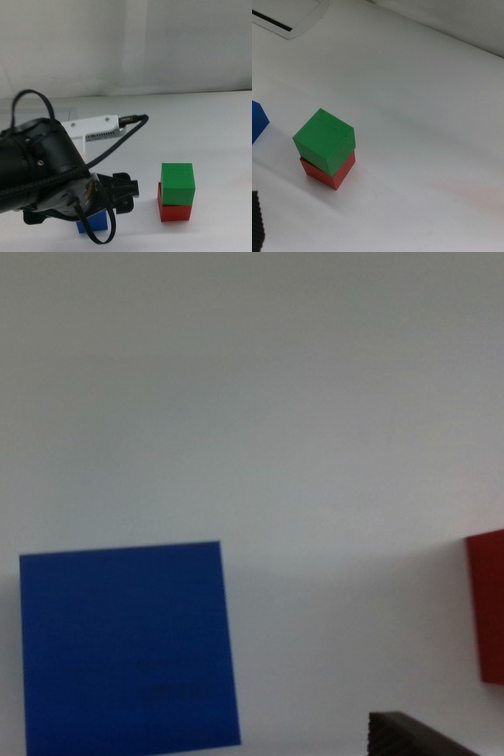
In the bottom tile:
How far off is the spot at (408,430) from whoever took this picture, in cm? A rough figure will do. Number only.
22
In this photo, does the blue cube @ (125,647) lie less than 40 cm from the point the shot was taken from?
yes
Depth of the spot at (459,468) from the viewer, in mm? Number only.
222
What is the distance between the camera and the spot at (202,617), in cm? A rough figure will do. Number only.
15
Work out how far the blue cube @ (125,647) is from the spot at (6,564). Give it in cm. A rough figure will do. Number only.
7
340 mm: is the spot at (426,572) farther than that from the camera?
no
